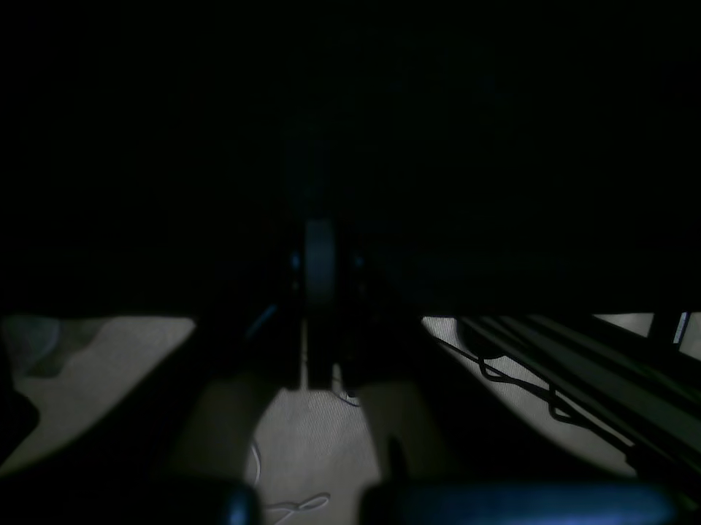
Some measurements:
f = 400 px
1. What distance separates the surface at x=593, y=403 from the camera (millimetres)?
I'd estimate 347 mm.
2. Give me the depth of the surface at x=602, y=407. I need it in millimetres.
It's 340 mm away.
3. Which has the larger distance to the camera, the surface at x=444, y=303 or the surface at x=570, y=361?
The surface at x=570, y=361 is the more distant one.
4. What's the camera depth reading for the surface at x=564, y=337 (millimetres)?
The surface at x=564, y=337 sits about 372 mm away.
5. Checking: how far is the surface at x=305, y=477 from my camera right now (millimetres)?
It's 1051 mm away.
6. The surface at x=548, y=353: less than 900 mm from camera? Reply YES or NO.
YES.
